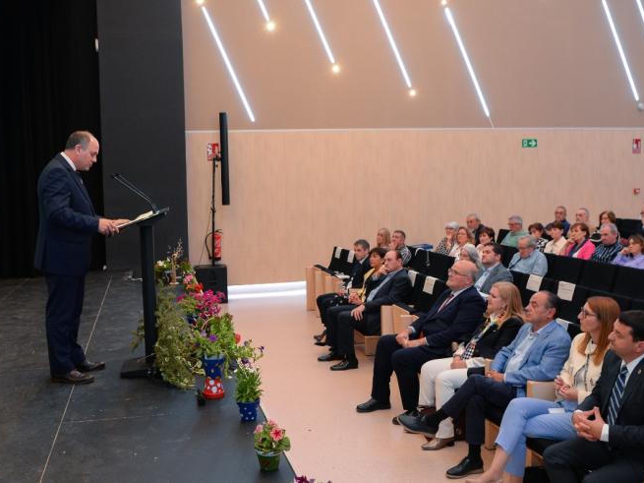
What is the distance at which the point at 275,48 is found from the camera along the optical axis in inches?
389

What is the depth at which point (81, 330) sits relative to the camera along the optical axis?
4.96 m

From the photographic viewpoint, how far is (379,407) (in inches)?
196

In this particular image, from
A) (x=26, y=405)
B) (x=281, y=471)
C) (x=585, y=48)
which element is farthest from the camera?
(x=585, y=48)

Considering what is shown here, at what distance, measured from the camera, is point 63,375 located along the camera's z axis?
3718 millimetres

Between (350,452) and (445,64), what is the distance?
7608 millimetres

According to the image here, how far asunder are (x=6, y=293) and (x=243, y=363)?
14.1 feet

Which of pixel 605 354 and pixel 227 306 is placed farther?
pixel 227 306

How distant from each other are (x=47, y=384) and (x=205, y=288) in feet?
17.7

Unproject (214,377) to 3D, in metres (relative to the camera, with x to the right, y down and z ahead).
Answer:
(-0.54, 0.69, 3.58)

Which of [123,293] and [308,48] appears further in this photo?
[308,48]

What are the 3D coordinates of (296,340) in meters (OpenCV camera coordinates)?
(-0.26, 1.00, 7.15)

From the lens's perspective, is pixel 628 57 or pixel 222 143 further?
pixel 628 57

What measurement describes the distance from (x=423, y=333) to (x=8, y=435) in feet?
9.62

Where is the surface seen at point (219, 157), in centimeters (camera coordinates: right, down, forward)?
(-138, -113, 950)

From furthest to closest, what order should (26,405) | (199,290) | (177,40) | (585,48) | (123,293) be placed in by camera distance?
(585,48) → (177,40) → (123,293) → (199,290) → (26,405)

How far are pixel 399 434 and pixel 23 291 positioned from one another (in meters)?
4.34

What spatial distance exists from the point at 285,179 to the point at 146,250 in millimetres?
6454

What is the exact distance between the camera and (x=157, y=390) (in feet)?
11.9

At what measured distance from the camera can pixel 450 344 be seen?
4790 mm

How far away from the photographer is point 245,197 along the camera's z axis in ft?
32.3

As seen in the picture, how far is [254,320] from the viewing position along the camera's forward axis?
8.15 m

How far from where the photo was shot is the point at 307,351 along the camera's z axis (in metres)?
6.70
